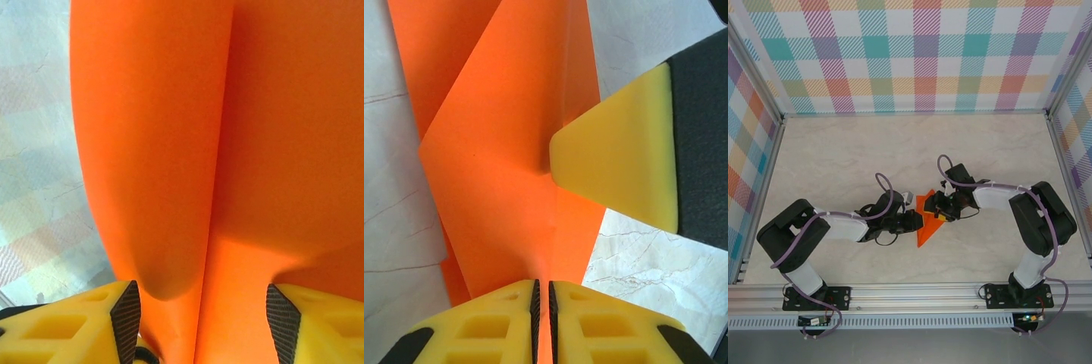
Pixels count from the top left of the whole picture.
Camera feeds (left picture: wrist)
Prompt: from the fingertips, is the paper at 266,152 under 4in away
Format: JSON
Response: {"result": true}

